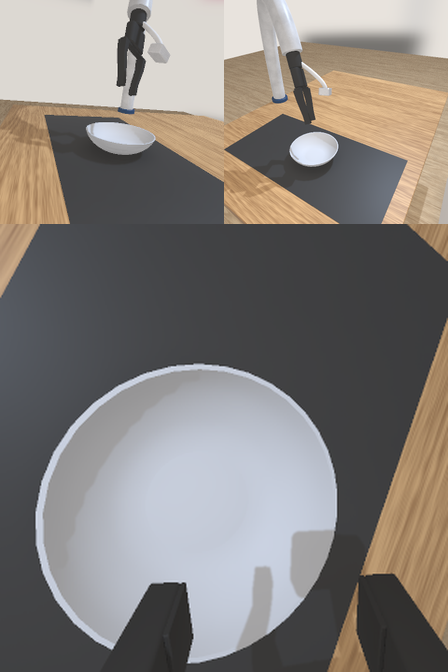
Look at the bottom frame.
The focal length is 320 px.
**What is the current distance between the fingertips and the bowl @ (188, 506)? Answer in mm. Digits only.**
145

